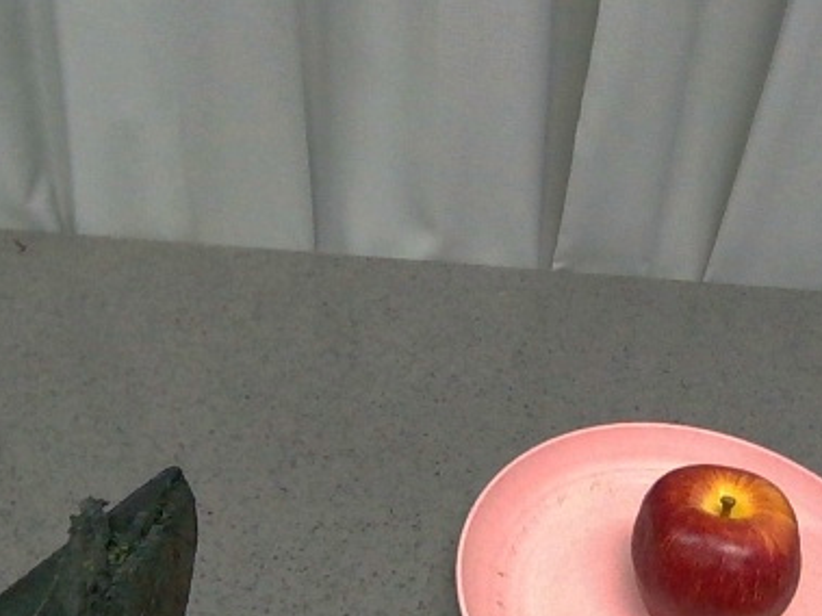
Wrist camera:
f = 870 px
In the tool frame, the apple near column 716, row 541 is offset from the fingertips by 9.9 cm to the right, 19.9 cm down and 20.4 cm forward.
